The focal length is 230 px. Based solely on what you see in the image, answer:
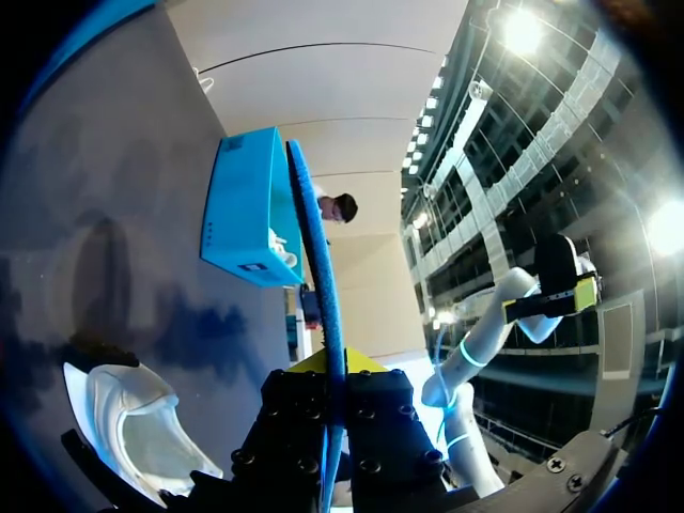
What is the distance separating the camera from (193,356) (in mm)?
292

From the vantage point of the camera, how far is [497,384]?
3.964 metres

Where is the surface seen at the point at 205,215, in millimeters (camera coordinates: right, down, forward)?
(-262, -90, 379)

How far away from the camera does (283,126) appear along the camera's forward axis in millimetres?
1684

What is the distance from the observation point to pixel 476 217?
482.4 cm

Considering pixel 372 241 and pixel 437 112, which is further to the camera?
pixel 437 112

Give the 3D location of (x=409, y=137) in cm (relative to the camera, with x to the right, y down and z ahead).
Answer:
(68.5, -122.0, 190.5)

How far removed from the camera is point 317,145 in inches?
78.20

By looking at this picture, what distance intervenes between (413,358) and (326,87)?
258.1 centimetres

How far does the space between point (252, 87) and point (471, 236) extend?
5.592 metres

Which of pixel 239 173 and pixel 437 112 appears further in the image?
pixel 437 112

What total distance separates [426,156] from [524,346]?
6003 mm

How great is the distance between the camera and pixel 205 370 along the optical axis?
314mm

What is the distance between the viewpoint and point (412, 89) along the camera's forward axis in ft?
4.365

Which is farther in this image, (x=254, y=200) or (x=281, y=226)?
(x=281, y=226)

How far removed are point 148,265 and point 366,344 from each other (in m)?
2.232

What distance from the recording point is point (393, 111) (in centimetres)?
159.0
